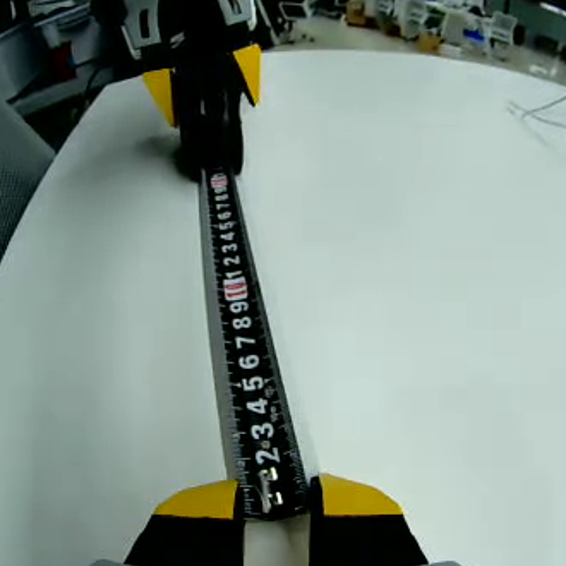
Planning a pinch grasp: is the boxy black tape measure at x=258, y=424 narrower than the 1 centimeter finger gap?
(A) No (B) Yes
(A) No
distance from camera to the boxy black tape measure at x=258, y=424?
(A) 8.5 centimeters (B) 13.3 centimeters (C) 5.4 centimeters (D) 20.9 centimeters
(B) 13.3 centimeters
